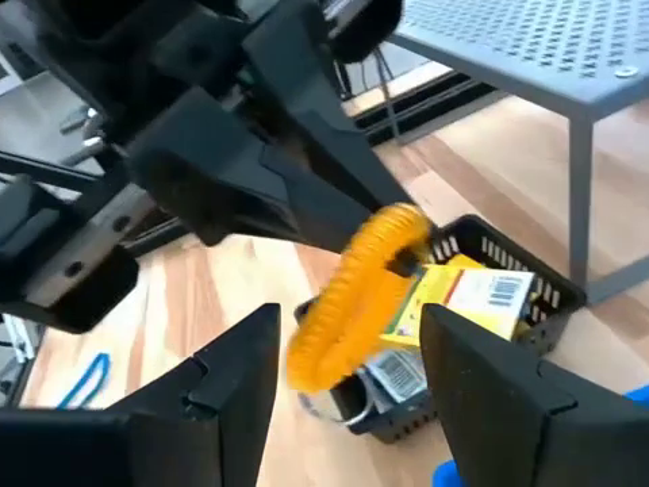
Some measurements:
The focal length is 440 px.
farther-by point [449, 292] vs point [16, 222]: 16.6 centimetres
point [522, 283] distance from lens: 26.2 centimetres
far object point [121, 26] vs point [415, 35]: Point [415, 35]
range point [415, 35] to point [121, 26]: 31.3 centimetres
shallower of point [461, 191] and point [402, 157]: Point [461, 191]
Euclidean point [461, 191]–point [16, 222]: 40.7 centimetres
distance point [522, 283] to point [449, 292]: 4.2 centimetres
